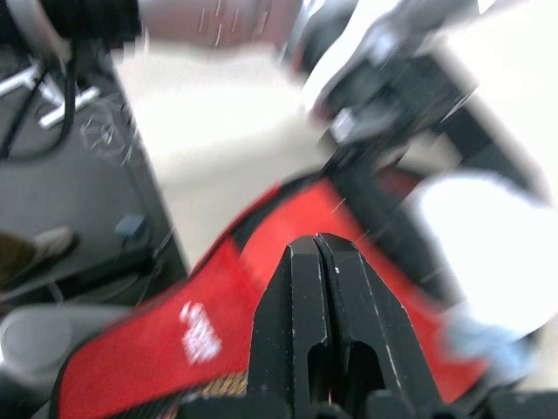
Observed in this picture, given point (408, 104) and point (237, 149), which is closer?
point (408, 104)

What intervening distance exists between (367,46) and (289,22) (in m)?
0.058

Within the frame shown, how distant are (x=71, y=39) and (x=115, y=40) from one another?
0.021 meters

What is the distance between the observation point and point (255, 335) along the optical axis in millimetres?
62

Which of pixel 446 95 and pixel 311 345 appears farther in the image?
pixel 446 95

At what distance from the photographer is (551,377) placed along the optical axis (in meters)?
0.170

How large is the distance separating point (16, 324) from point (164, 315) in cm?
24.5

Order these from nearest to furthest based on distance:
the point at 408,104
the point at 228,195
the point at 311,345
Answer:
the point at 311,345
the point at 408,104
the point at 228,195

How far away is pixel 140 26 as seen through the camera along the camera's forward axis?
17.7 cm

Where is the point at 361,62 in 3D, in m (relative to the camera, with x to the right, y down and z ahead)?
(0.037, -0.062, 0.144)

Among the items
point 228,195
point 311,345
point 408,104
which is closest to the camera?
point 311,345

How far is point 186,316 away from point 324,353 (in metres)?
0.158

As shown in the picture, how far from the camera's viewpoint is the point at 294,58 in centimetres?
18.1

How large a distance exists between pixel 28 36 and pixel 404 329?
0.206 meters

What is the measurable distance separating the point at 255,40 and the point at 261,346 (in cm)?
17.1

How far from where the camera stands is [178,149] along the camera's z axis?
297 mm

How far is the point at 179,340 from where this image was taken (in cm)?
19.4

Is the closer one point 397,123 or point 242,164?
point 397,123

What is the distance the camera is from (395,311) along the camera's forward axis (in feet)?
0.216

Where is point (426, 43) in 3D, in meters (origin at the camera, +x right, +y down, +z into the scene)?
(0.066, -0.072, 0.147)

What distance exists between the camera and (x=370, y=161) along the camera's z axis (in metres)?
0.160

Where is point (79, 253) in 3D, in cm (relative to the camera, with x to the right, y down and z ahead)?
(-60.6, 13.8, 106.3)

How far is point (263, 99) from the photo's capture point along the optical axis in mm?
327
